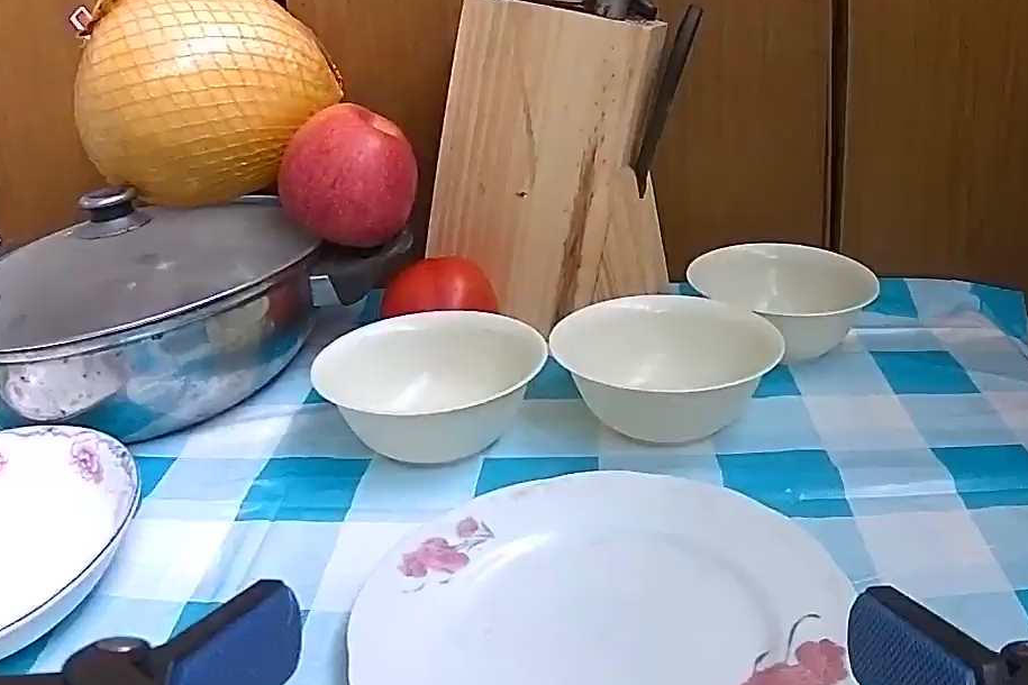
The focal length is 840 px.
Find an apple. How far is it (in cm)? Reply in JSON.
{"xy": [345, 166], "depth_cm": 43.0}
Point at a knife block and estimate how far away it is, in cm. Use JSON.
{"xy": [539, 197], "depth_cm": 48.1}
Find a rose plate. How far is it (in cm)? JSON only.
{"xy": [582, 648], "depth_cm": 27.9}
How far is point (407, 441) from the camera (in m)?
0.377
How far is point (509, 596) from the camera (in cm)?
30.2
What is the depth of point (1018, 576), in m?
0.305
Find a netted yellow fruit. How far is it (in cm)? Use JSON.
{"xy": [196, 81], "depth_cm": 41.0}
